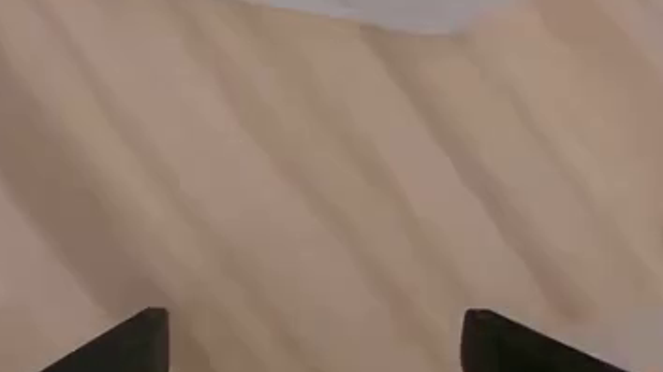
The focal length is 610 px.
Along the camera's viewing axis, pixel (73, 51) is 22 centimeters out.
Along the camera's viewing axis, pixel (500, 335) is 9 centimeters out.
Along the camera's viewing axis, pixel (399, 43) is 24 centimeters out.
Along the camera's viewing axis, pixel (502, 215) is 23 centimeters out.
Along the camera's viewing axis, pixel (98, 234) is 21 centimeters out.
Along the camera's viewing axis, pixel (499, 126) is 24 centimeters out.
